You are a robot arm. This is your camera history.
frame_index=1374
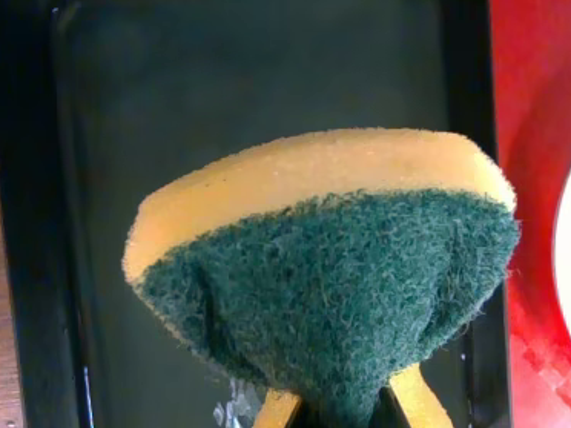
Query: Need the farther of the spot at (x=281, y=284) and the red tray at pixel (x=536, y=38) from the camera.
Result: the red tray at pixel (x=536, y=38)
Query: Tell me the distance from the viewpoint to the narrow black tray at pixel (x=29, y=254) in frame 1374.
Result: 20.7 centimetres
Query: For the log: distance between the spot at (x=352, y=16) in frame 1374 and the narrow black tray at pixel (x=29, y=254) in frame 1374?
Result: 16.6 centimetres
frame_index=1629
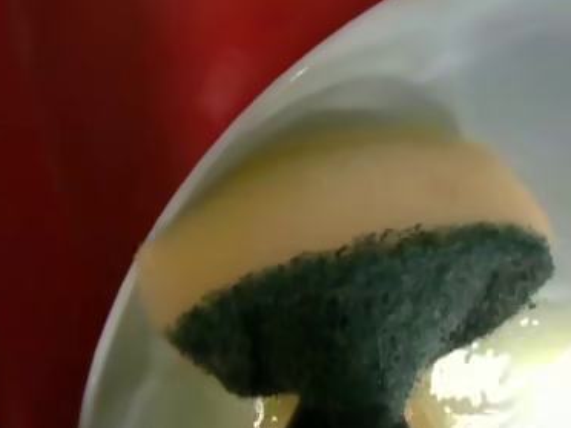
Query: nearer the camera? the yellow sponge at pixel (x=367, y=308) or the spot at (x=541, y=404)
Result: the yellow sponge at pixel (x=367, y=308)
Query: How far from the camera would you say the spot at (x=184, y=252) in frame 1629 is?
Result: 8.2 centimetres
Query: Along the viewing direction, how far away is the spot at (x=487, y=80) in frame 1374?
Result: 18.8 centimetres
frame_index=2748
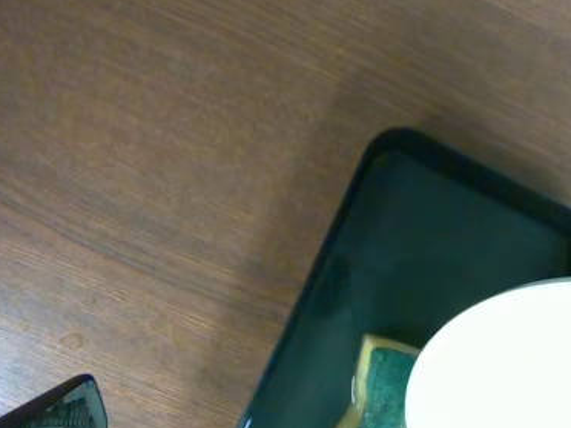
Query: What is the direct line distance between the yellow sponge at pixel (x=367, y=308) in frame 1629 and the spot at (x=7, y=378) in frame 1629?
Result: 6.6 centimetres
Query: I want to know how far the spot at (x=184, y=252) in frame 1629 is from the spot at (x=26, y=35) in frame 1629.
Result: 3.9 centimetres
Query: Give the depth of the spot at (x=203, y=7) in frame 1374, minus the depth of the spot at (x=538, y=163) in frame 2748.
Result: -10.9 centimetres
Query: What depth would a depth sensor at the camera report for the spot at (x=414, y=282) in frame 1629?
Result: 7.1 centimetres
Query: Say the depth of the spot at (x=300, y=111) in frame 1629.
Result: 8.3 centimetres
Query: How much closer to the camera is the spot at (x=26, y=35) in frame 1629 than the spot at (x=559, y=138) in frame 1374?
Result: 14.0 centimetres
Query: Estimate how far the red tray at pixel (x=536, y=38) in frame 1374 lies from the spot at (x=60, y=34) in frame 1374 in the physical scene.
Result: 21.3 centimetres
